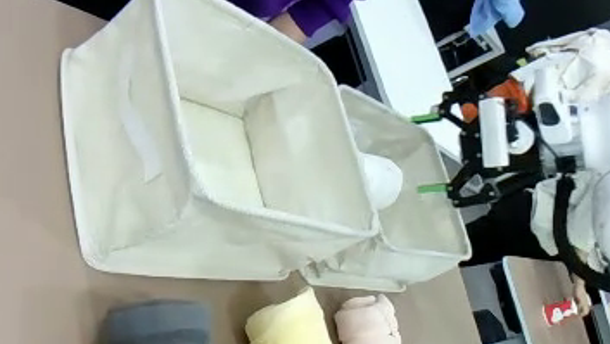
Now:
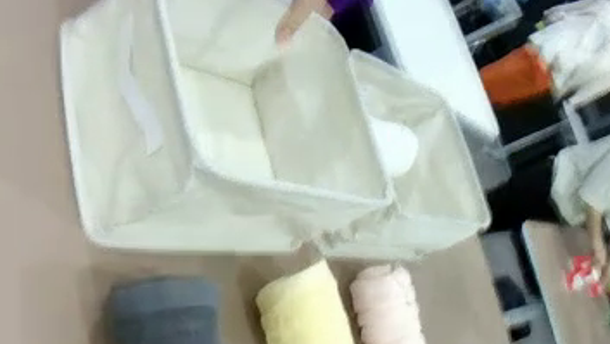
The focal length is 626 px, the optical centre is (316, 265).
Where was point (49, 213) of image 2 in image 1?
[47, 236]
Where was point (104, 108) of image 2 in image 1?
[103, 135]
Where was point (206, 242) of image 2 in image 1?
[198, 269]
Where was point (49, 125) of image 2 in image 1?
[48, 150]
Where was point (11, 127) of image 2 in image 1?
[11, 150]
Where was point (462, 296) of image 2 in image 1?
[444, 327]
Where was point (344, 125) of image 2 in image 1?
[333, 157]
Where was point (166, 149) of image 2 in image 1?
[164, 177]
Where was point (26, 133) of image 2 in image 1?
[26, 158]
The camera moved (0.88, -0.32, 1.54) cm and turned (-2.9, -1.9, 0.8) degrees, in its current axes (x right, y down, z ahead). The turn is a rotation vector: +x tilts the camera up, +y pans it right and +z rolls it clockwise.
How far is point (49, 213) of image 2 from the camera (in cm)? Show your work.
In image 1: (47, 236)
Lens distortion: too large to triangulate
Estimated depth ≈ 44.7 cm
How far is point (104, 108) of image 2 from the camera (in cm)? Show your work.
In image 1: (103, 135)
Lens distortion: too large to triangulate
Estimated depth ≈ 47.1 cm
